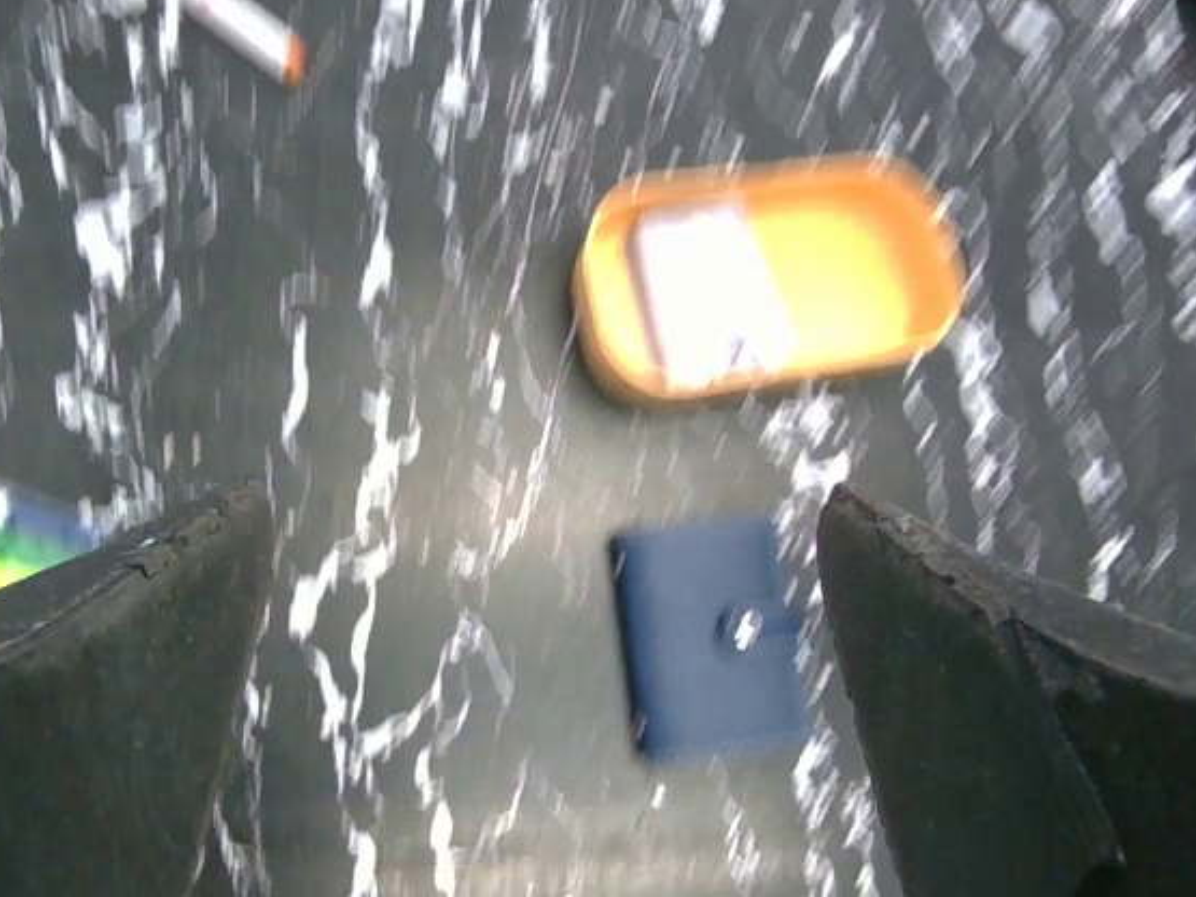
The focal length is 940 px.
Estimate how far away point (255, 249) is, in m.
0.45
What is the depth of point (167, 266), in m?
0.44
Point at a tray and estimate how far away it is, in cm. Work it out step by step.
Location: (858, 244)
Opposite edges: (574, 298), (957, 256)
Size in the image = sqrt((957 - 574)^2 + (298 - 256)^2) = 385 px
Physical size: about 19.9 cm
Distance = focal length * physical size / size in the image = 940 * 19.9 / 385 = 48.6 cm
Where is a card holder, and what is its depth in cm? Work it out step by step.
Location: (712, 626)
Opposite edges: (698, 522), (727, 751)
Size in the image = sqrt((727 - 698)^2 + (751 - 522)^2) = 231 px
Physical size: about 10.1 cm
Distance = focal length * physical size / size in the image = 940 * 10.1 / 231 = 41.1 cm
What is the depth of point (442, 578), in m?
0.42
